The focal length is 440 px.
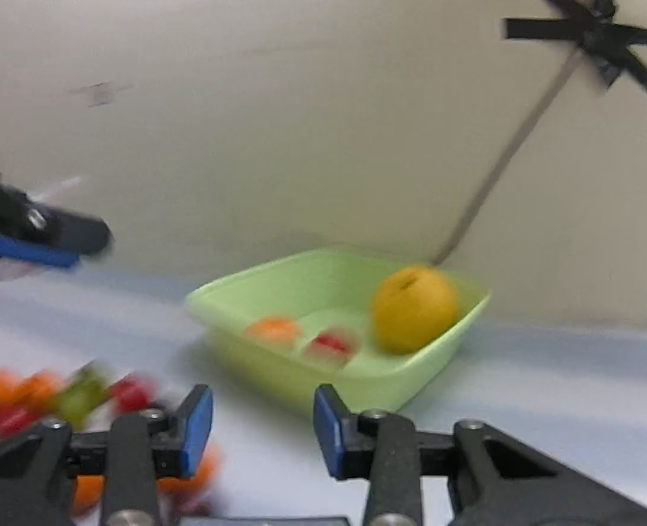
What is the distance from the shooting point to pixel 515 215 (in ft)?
1.20

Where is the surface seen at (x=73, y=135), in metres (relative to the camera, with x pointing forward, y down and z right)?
(0.472, -0.164, -0.302)

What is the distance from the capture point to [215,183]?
444 mm

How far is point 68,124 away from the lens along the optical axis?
0.47 metres

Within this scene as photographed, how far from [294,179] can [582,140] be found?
26.8cm

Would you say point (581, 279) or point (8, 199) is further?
point (581, 279)

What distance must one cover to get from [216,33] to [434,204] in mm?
260

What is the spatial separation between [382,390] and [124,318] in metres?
0.28

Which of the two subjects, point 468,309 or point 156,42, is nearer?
point 468,309

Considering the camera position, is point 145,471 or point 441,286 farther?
point 441,286

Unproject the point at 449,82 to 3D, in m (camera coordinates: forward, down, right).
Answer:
(0.343, -0.151, 0.109)

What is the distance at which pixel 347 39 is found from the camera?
35.3 centimetres

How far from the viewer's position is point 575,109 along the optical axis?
0.32 m

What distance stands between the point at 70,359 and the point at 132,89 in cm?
29.2

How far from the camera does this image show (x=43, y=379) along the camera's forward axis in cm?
25.4

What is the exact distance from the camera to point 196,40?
1.273ft

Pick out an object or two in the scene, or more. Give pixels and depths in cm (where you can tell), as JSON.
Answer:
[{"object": "red tomato", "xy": [331, 343]}, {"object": "light green bowl", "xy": [415, 379]}, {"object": "large yellow fruit", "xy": [415, 308], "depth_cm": 30.8}]

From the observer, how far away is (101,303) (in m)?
0.43
